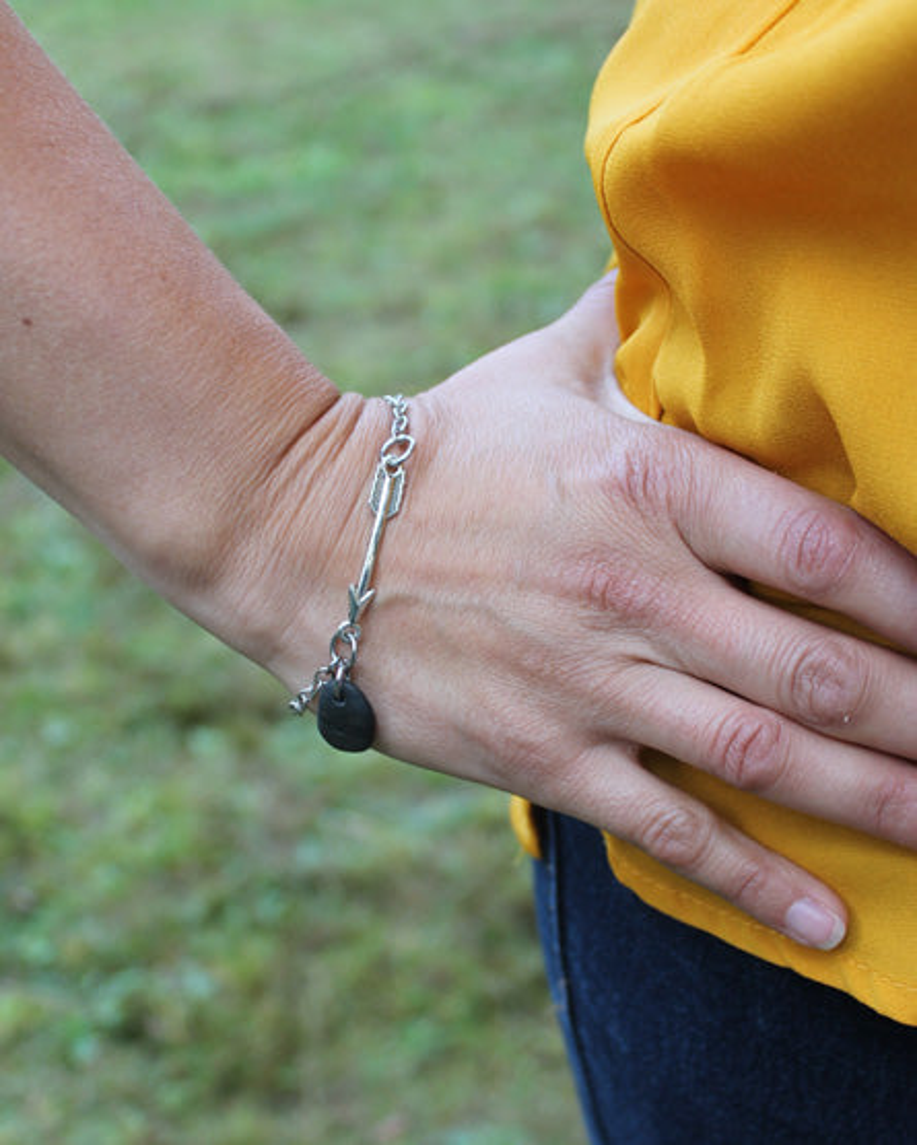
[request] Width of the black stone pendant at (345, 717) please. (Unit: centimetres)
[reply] about 1.2 cm
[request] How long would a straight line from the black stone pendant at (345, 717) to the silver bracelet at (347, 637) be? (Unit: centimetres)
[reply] about 1.8 cm
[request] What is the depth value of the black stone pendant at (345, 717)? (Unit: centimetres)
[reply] about 41.0 cm
